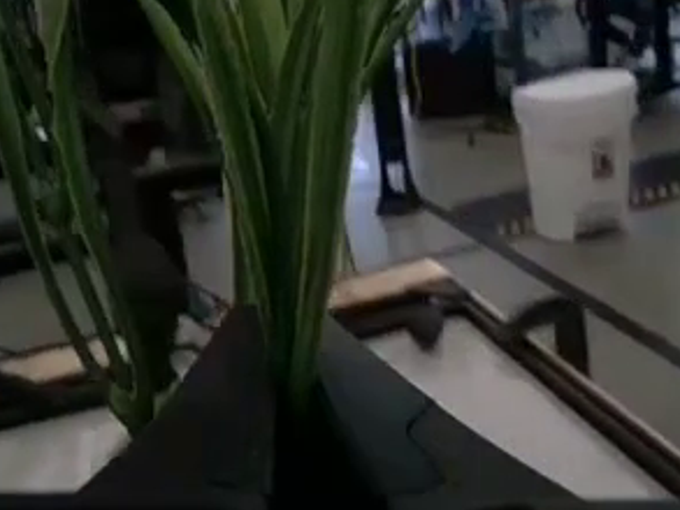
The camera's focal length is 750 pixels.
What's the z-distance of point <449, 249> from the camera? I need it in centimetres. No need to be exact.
343 cm.
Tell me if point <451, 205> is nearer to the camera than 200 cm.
No
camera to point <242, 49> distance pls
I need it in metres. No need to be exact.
Maybe 0.09 m.
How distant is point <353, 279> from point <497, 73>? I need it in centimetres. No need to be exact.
Close to 451 cm.
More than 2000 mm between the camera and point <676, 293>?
Yes
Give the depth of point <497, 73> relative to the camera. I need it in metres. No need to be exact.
Point <497, 73> sits about 5.28 m away.
